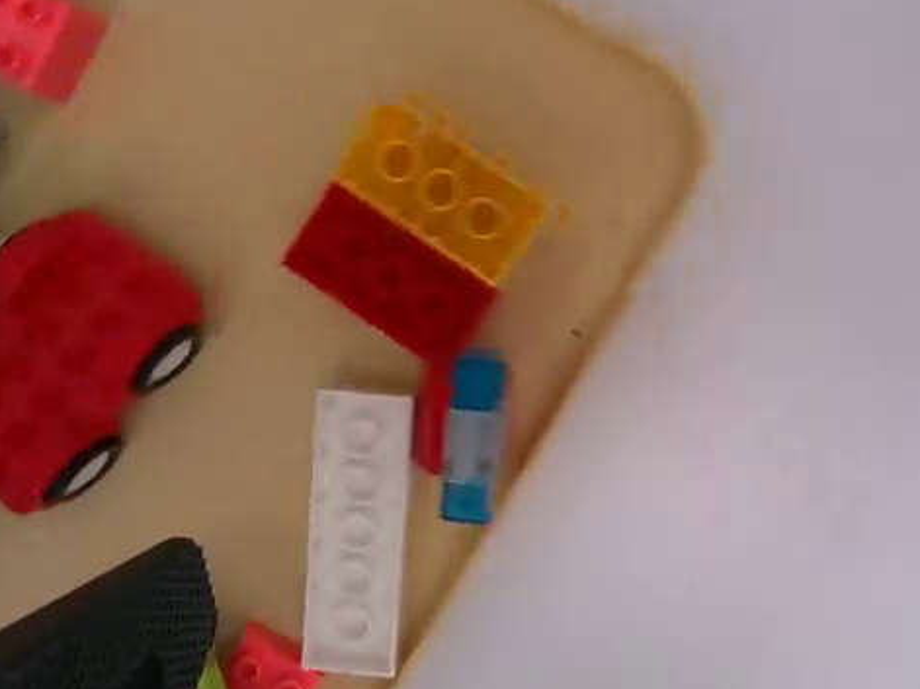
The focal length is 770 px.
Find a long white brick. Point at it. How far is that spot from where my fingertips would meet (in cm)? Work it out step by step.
Where the fingertips would meet: pixel (579, 576), depth ≈ 9.5 cm
Long white brick: pixel (358, 531), depth ≈ 25.6 cm
Ahead = object depth − fingertip depth = 25.6 − 9.5 = 16.1 cm
Right of the fingertips ≈ -7.4 cm
Down from the fingertips ≈ 4.4 cm
Straight-line distance = √(ahead² + right² + down²) = √(16.1² + (-7.4)² + 4.4²) = 18.3 cm
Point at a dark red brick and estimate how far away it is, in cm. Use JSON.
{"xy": [391, 270], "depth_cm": 24.5}
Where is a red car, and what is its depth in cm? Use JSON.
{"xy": [73, 352], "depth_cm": 24.7}
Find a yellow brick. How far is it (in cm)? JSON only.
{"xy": [446, 190], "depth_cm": 24.5}
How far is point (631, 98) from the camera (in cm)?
26.0
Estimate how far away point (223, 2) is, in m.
0.264
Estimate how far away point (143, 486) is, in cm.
27.2
